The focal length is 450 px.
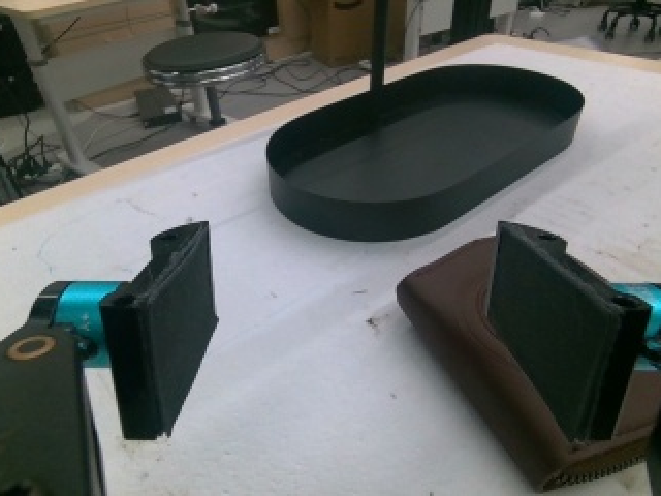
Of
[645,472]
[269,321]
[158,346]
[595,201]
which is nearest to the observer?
[158,346]

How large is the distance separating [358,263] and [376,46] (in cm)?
20.8

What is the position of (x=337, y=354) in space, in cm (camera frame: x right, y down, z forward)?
(0.3, 5.2, 22.1)

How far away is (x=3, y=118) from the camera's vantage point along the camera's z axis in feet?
7.14

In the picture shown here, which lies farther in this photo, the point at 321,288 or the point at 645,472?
the point at 321,288

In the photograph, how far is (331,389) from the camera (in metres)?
0.21

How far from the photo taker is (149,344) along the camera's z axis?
2.89 inches

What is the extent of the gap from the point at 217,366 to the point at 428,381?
0.330 ft

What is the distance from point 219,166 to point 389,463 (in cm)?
28.0

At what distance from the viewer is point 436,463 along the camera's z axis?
0.18 meters

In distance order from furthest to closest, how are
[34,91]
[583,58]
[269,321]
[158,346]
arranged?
[34,91] → [583,58] → [269,321] → [158,346]

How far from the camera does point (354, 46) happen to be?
8.262 feet

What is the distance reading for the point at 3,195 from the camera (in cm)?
140.0

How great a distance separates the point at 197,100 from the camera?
2030 millimetres

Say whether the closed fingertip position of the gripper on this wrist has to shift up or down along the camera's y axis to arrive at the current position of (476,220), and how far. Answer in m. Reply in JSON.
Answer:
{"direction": "up", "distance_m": 0.026}

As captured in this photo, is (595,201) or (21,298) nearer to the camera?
(21,298)

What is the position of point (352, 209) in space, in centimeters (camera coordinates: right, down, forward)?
(1.3, -2.3, 27.5)

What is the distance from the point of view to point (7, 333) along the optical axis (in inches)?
9.37

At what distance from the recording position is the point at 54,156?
1.75m

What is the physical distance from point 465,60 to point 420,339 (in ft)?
1.51

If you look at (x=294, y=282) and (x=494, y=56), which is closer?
(x=294, y=282)

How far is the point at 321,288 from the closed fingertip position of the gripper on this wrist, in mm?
145

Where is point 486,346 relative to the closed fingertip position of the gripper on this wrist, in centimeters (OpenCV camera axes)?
(5.8, 3.3, 7.1)

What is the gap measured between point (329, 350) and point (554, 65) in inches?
19.47

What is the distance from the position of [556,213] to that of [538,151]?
6.1 centimetres

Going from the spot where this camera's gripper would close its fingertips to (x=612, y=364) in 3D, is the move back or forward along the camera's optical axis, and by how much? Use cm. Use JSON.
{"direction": "back", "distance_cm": 3.9}

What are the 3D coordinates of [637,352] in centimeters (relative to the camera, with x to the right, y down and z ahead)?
(5.0, 1.7, 7.4)
